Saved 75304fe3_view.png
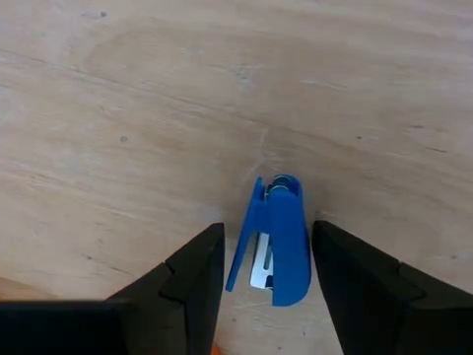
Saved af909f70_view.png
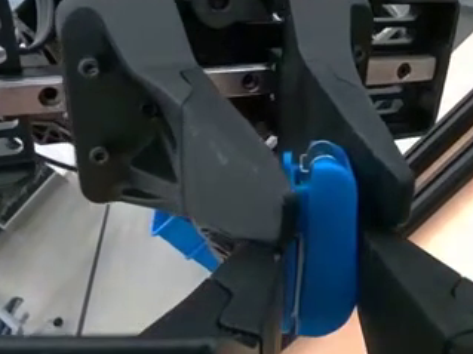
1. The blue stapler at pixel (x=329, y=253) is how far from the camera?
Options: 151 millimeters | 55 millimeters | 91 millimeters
91 millimeters
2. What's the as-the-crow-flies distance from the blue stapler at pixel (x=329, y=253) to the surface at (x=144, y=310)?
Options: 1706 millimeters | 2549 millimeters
2549 millimeters
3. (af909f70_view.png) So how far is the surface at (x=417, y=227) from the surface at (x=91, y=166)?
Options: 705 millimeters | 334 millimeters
334 millimeters
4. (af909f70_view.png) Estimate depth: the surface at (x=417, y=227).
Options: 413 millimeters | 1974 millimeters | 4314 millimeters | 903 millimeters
413 millimeters
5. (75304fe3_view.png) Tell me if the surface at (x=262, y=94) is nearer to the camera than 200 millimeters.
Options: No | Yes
Yes
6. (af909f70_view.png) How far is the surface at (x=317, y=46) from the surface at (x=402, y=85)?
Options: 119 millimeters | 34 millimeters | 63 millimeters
63 millimeters
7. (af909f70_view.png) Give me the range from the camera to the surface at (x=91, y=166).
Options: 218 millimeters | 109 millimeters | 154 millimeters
154 millimeters
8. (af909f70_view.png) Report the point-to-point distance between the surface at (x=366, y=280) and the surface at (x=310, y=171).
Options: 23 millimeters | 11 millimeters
23 millimeters
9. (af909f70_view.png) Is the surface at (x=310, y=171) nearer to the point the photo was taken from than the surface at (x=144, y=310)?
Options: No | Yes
Yes
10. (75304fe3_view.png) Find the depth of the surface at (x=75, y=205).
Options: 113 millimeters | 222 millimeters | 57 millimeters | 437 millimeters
113 millimeters
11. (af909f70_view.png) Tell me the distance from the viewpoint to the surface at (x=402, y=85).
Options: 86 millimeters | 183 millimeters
183 millimeters
